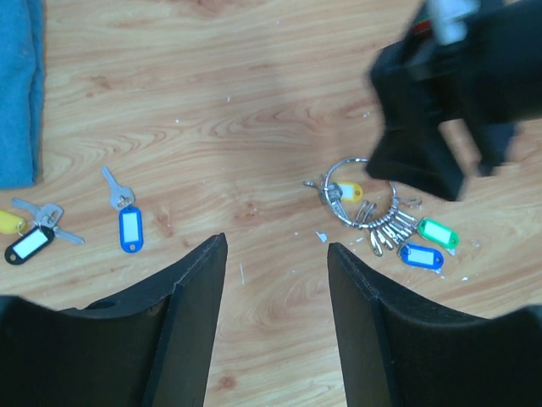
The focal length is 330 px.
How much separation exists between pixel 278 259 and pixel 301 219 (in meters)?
0.051

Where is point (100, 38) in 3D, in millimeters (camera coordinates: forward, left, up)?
(389, 209, 200)

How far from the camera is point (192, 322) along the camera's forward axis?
95mm

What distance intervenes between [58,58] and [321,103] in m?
0.311

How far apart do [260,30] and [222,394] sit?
0.415 meters

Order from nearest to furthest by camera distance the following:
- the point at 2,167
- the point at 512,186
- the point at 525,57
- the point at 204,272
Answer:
the point at 204,272 → the point at 525,57 → the point at 2,167 → the point at 512,186

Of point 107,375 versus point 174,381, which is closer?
point 107,375

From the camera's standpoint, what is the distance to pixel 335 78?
1.336 ft

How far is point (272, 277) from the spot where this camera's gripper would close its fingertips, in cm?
20.4

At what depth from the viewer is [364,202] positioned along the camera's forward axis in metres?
0.373

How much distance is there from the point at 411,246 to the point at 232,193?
0.671ft

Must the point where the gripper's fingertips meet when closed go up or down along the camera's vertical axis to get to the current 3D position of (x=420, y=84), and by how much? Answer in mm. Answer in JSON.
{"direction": "up", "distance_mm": 78}

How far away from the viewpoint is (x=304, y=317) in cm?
34.0

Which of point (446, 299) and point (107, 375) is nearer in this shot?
point (107, 375)

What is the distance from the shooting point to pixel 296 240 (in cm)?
35.7

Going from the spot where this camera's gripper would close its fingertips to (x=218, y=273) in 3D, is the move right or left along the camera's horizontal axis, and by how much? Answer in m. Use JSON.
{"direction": "left", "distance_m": 0.023}

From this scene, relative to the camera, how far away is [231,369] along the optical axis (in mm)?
322

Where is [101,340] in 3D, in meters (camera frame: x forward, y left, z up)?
(0.048, 0.026, -0.020)

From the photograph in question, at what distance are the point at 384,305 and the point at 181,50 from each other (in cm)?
40.6

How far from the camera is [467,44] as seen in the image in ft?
0.507

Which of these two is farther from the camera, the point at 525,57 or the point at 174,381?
the point at 525,57

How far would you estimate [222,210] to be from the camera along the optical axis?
1.170ft

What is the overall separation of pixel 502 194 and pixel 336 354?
0.898 feet

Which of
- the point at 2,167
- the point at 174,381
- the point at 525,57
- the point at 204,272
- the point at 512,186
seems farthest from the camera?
the point at 512,186

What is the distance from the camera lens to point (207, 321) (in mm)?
114

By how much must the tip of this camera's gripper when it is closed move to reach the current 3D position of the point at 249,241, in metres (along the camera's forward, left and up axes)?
(0.203, 0.028, -0.018)

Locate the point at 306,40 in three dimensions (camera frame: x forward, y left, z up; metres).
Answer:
(0.416, -0.038, 0.210)
